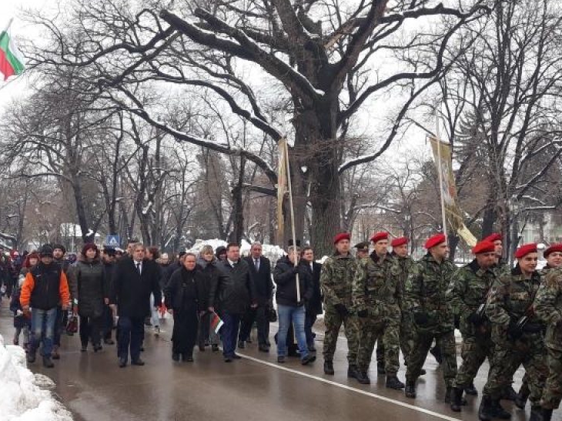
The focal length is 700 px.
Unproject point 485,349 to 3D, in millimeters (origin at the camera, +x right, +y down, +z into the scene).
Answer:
(2223, 1507, 7535)

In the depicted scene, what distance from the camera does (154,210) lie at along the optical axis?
184 ft

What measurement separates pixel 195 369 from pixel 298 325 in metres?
1.68

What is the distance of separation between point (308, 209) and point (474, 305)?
137 ft

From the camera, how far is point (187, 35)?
19511mm

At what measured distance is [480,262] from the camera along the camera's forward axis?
7682mm

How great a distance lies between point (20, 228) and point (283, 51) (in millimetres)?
45009

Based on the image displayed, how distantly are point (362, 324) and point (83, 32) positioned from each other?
15.3m

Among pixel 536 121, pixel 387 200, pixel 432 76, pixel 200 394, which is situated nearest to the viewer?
pixel 200 394

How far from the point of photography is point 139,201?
40214 millimetres

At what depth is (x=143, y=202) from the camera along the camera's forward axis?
46.1 m

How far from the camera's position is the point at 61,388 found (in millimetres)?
8954

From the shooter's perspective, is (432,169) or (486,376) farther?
(432,169)

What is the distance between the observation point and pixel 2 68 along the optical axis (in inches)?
600

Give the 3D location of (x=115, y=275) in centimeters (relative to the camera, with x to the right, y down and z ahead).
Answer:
(-258, 102, 1085)

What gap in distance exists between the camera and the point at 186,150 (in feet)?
160

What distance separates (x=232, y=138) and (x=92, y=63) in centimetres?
2461

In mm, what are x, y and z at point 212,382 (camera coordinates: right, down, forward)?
(-914, 2290, 9255)

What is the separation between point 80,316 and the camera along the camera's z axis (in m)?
12.1

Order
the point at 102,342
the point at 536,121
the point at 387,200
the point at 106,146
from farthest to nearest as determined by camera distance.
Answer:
the point at 387,200, the point at 106,146, the point at 536,121, the point at 102,342

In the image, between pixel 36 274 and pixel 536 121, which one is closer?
pixel 36 274

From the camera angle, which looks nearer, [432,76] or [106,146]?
[432,76]

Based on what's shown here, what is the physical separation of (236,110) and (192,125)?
15849 millimetres
